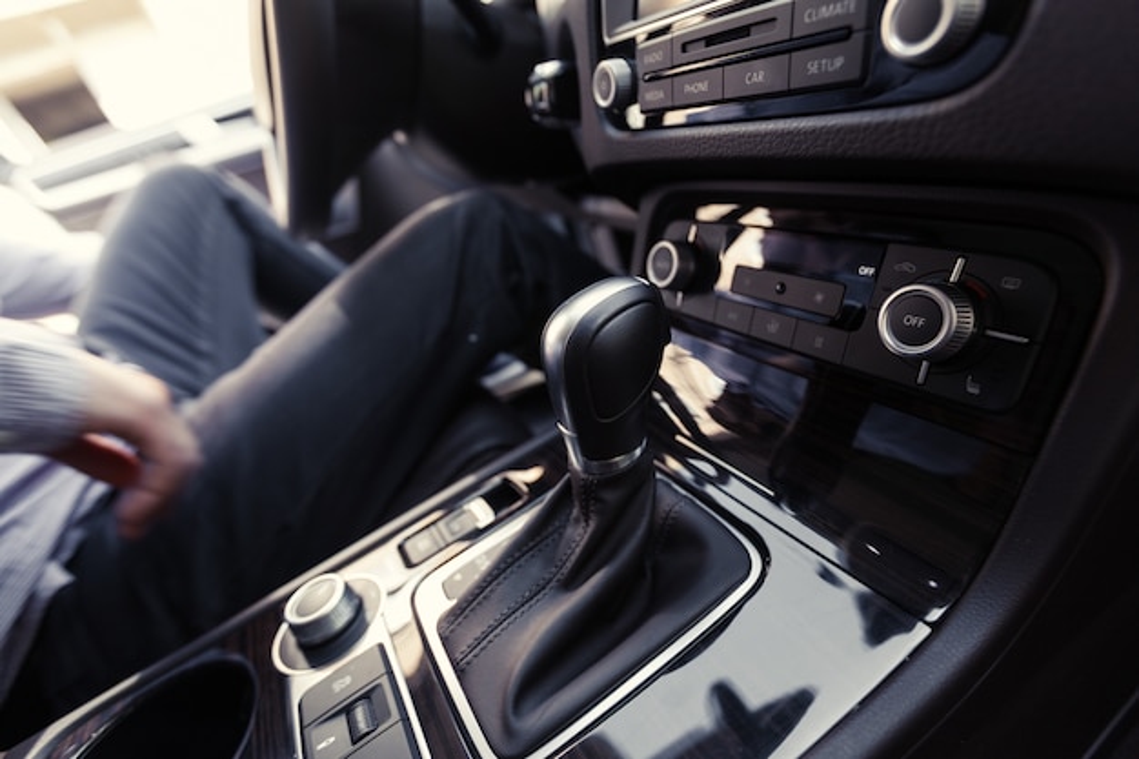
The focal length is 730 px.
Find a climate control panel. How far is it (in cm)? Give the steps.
Location: (859, 299)
Endpoints: (645, 255), (1041, 343)
Size in pixels = sqrt((1041 - 645)^2 + (343 - 255)^2) = 406 px
True size: about 20.2 cm
Depth = focal length * true size / size in pixels = 730 * 20.2 / 406 = 36.3 cm
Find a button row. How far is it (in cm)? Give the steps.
Location: (759, 77)
Endpoints: (637, 99), (865, 57)
Size in pixels = sqrt((865 - 637)^2 + (99 - 57)^2) = 232 px
True size: about 11.3 cm
Depth = focal length * true size / size in pixels = 730 * 11.3 / 232 = 35.6 cm
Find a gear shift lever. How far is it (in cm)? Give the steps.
Location: (604, 370)
Endpoints: (592, 474), (615, 279)
Size in pixels = sqrt((615 - 592)^2 + (474 - 279)^2) = 196 px
True size: about 9.3 cm
Depth = focal length * true size / size in pixels = 730 * 9.3 / 196 = 34.6 cm
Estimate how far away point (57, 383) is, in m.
0.47
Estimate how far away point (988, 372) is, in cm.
32.1
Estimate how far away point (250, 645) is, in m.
0.46
